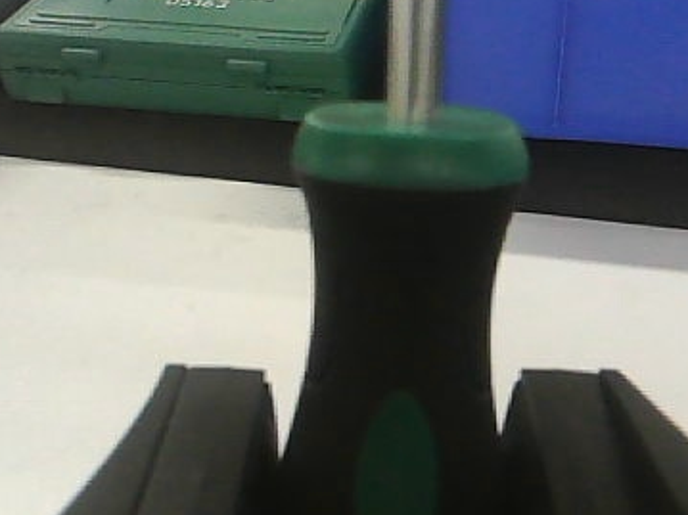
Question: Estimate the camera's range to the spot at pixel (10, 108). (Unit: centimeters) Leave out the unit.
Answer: 92.3

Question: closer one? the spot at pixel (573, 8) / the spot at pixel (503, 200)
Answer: spot at pixel (503, 200)

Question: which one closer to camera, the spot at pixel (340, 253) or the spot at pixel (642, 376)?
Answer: spot at pixel (340, 253)

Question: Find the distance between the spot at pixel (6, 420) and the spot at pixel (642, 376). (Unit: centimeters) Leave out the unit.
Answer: 42.1

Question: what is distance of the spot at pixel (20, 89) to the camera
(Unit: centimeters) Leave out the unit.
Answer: 90.5

